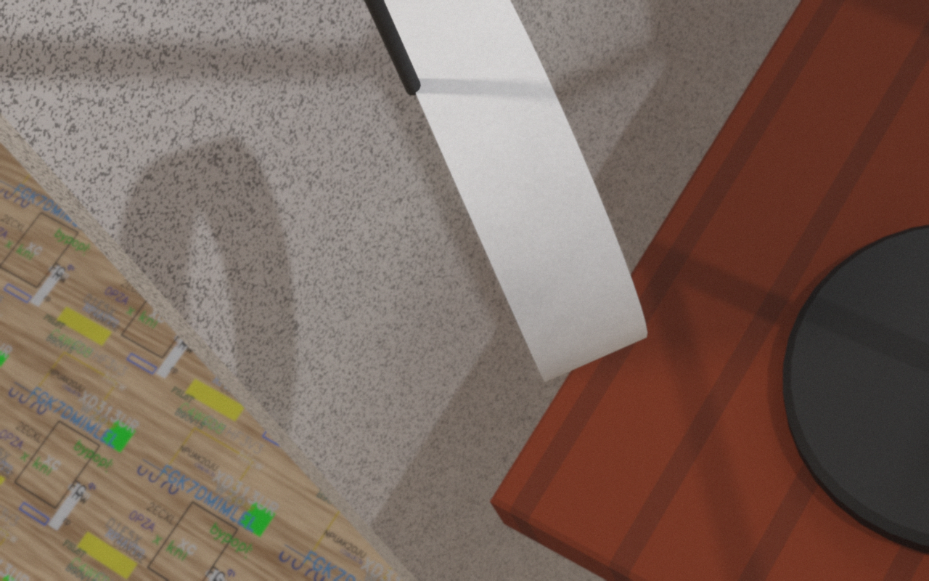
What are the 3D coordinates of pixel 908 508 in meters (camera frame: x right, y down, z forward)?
(0.146, 0.071, 0.504)

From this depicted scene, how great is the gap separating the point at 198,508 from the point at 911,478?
1178 mm

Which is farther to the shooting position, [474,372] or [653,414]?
[474,372]

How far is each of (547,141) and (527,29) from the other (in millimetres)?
374

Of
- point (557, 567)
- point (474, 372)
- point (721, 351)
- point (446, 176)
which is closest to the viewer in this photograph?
point (721, 351)

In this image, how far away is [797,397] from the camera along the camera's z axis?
1.739ft

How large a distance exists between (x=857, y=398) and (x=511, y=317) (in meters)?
0.27

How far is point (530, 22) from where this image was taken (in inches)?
25.76

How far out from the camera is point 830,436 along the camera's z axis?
0.52m

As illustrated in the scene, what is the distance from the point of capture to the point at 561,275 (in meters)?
0.30

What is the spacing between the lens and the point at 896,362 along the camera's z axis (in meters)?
0.53

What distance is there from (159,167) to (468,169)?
0.704ft

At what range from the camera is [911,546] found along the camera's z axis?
1.665 feet

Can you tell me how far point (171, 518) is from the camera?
1.60 meters

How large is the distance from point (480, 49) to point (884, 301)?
28.8cm

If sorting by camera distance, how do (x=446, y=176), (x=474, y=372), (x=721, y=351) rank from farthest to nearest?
(x=474, y=372) → (x=446, y=176) → (x=721, y=351)

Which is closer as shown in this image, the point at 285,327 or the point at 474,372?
the point at 285,327

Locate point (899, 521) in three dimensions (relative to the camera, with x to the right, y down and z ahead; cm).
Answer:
(14.3, 7.6, 50.3)

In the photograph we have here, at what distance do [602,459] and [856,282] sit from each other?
110 millimetres

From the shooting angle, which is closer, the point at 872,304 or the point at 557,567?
the point at 872,304

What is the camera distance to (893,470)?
511 millimetres

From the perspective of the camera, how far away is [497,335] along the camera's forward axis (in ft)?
2.50

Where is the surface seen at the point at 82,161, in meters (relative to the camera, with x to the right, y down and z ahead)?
(-0.112, -0.038, 0.450)
